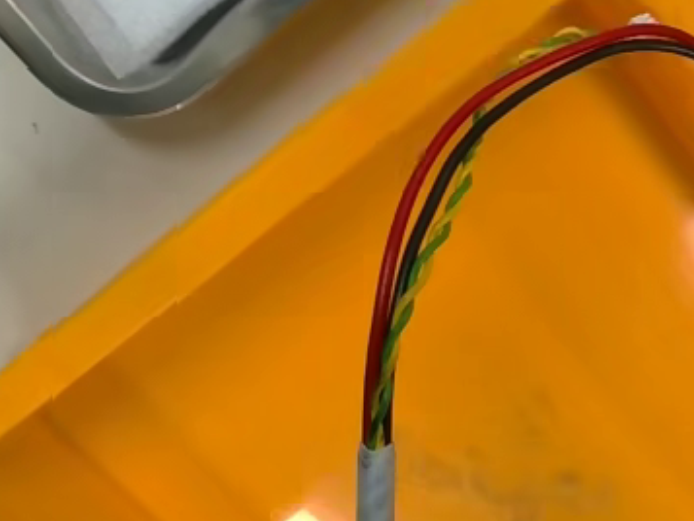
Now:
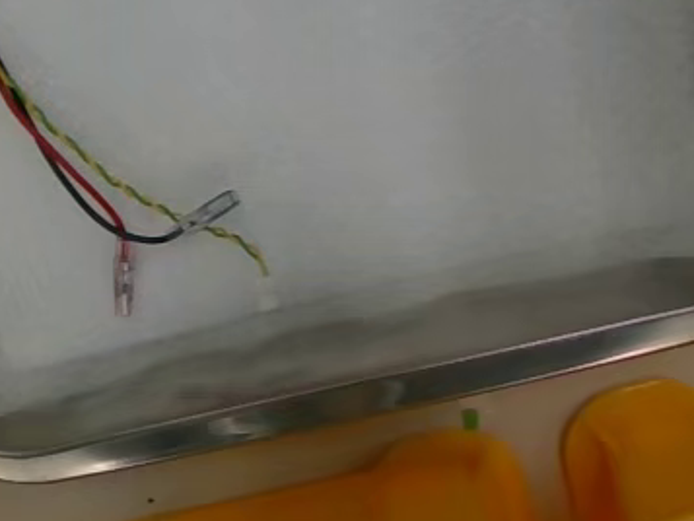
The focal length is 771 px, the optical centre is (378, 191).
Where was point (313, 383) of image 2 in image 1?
out of view
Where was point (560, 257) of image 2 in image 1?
out of view
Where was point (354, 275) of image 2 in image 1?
out of view
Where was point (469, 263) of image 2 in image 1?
out of view
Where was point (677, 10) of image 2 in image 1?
out of view
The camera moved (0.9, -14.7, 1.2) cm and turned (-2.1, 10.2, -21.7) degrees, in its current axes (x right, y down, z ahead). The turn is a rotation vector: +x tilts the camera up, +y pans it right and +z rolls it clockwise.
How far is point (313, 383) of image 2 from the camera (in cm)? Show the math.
In image 1: out of view, so can't triangulate
Depth ≈ 20.9 cm
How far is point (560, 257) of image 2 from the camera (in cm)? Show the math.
In image 1: out of view, so can't triangulate
Depth ≈ 21.9 cm
